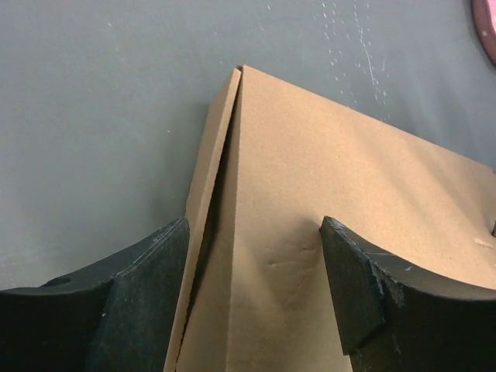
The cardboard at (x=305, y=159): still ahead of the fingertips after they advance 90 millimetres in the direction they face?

No.

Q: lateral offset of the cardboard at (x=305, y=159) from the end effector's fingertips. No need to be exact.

29 millimetres right.

